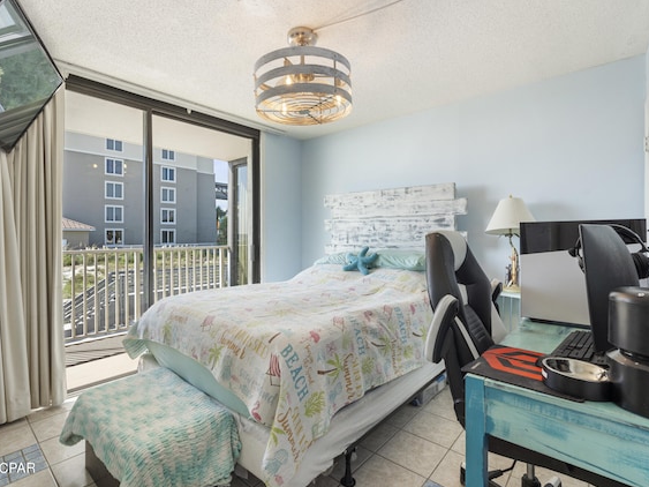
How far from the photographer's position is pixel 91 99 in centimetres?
298

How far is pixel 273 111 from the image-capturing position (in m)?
2.00

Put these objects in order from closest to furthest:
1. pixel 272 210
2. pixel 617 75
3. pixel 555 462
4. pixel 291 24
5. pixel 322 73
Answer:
pixel 555 462, pixel 322 73, pixel 291 24, pixel 617 75, pixel 272 210

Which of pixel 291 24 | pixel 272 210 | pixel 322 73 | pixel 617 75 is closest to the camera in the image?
pixel 322 73

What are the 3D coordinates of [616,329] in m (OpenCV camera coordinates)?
(0.58, 0.17, 0.69)

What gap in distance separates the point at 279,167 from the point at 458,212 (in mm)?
2230

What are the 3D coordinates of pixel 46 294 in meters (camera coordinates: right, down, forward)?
(-1.99, 0.37, 2.41)

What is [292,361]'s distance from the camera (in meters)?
1.47

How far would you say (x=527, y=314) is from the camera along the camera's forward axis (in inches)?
63.2

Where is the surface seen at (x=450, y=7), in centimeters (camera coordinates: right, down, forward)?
(70, -131, 190)

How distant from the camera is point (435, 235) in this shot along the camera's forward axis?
1.42 m

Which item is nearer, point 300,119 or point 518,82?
point 300,119

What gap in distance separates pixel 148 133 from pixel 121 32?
1115 millimetres

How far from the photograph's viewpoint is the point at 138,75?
268 cm

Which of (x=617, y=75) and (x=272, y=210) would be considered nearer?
(x=617, y=75)

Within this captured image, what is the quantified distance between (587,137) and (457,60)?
119cm

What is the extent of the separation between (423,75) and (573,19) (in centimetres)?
97

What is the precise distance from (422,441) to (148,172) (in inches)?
120

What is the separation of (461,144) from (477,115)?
0.28 m

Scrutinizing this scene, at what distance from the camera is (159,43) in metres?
2.23

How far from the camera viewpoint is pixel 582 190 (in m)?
2.66

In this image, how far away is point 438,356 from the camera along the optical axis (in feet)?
4.11

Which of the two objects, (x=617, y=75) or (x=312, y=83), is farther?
(x=617, y=75)
